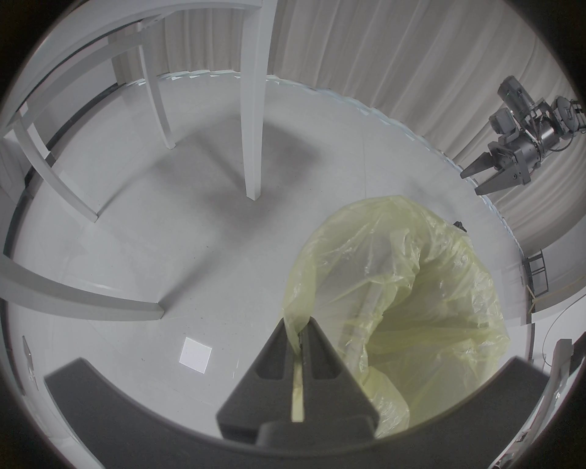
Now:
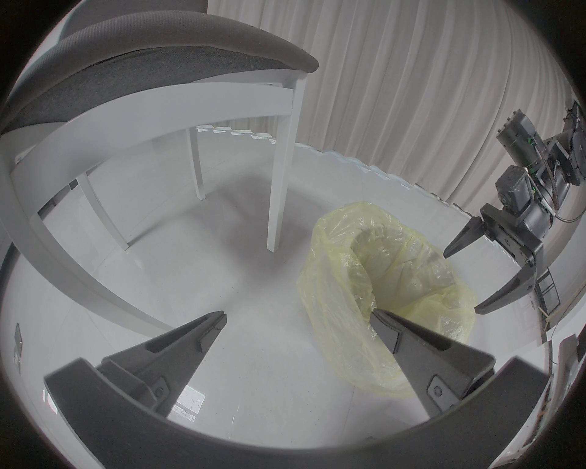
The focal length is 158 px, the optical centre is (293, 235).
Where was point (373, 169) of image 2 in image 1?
[374, 112]
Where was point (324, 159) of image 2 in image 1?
[318, 97]
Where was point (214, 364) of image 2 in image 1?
[194, 337]
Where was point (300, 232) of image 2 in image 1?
[288, 176]
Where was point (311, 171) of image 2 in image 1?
[302, 109]
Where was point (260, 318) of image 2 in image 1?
[241, 280]
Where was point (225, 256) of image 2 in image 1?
[198, 210]
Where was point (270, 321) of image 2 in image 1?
[253, 284]
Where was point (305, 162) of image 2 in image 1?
[295, 99]
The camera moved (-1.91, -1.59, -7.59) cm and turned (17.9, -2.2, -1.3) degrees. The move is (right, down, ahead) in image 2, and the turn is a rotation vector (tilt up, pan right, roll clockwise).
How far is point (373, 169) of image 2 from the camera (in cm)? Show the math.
Same point in image 1: (374, 112)
Lens distortion: too large to triangulate
Depth by eye: about 111.6 cm
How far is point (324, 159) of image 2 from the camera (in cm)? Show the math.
Same point in image 1: (318, 97)
Lens distortion: too large to triangulate
Depth by eye: about 106.9 cm
